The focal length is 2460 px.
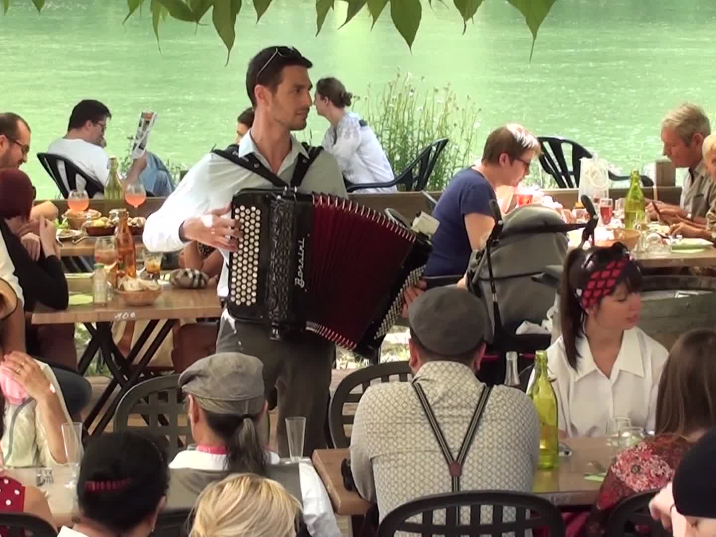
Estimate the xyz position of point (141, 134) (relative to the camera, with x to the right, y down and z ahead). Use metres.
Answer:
(-1.37, -0.85, 15.59)

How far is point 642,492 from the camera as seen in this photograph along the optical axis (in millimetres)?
5805

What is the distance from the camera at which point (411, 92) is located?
75.1 ft

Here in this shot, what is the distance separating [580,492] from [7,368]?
1.78m

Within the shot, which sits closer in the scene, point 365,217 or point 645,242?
point 365,217

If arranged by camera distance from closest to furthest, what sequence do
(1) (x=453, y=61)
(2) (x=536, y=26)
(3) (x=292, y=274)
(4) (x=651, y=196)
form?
(2) (x=536, y=26) → (3) (x=292, y=274) → (4) (x=651, y=196) → (1) (x=453, y=61)

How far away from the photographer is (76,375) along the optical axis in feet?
31.4

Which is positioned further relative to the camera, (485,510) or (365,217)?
(365,217)

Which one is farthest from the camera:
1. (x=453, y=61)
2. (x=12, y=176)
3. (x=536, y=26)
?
(x=453, y=61)

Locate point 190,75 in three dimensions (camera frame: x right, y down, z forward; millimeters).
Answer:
(-2778, -3189, 40617)

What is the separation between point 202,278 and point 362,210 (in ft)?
10.1

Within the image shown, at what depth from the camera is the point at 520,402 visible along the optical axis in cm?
605

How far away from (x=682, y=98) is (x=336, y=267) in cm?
3043

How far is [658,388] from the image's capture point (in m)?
7.15

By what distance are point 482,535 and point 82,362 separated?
6.75 metres

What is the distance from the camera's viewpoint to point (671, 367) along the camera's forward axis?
628 cm

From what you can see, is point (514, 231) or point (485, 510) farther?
point (514, 231)

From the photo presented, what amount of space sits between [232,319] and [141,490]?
3.44 m

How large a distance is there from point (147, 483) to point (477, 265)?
6.27m

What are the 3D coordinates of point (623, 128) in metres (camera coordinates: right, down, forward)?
(3.55, -1.87, 32.94)

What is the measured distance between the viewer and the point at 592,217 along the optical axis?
11253mm

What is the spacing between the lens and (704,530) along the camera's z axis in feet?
10.9

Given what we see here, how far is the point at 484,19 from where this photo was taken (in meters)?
31.2
